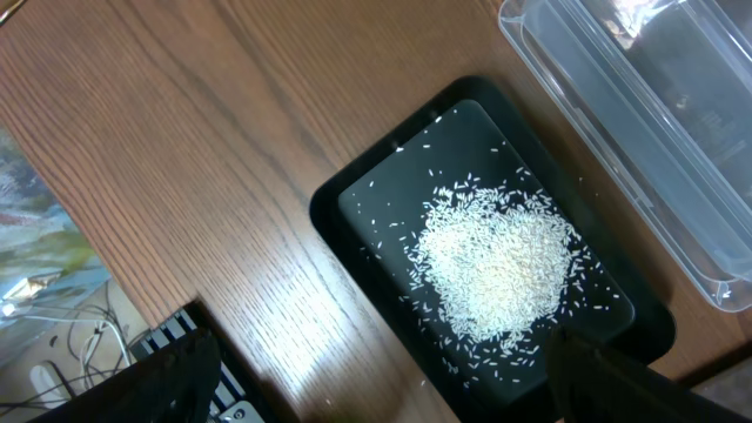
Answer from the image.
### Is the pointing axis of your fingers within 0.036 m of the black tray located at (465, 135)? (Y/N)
N

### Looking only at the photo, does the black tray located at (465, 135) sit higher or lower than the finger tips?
higher

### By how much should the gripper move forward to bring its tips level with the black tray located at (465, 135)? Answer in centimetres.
26.7

